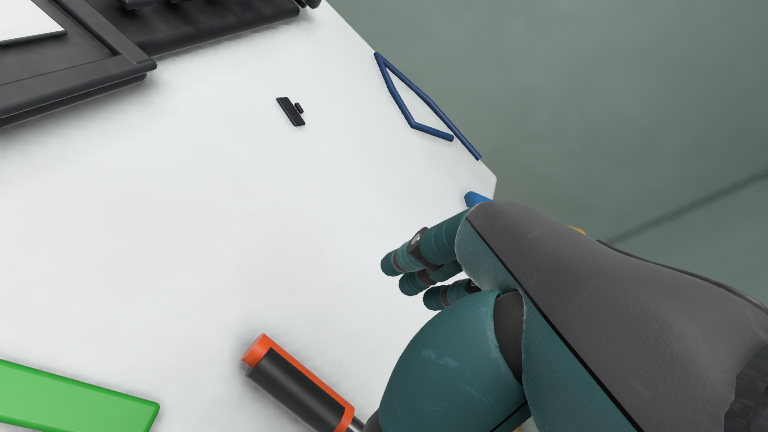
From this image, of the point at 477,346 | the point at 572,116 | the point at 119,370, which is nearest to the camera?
the point at 477,346

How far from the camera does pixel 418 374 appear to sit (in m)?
0.083

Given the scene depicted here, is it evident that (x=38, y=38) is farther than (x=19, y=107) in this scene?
Yes

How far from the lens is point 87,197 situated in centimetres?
27.6

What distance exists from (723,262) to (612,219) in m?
0.511

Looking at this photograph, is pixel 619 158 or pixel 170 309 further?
pixel 619 158

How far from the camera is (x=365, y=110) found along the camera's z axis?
590 millimetres

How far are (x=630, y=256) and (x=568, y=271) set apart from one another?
0.022m

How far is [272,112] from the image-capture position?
45.1 cm

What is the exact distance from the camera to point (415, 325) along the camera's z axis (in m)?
0.421

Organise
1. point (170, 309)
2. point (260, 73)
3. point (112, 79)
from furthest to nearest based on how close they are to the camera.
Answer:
point (260, 73) → point (112, 79) → point (170, 309)

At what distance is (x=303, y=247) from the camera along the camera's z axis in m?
0.378

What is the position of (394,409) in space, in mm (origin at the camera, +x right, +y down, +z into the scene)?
(3, 47, 86)

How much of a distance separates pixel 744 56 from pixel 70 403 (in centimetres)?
202.2

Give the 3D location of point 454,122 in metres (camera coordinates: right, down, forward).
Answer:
(0.364, -0.483, 1.849)

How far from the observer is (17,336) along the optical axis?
21.6 centimetres

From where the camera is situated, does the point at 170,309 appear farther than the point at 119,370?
Yes

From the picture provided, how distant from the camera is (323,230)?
1.334ft

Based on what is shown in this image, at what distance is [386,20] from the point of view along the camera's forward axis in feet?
5.515

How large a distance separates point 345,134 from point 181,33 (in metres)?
0.226

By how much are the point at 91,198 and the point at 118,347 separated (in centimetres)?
11.8

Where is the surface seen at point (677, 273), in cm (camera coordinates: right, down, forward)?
(5.3, 1.0, 6.5)

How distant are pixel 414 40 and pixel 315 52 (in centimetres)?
126.6
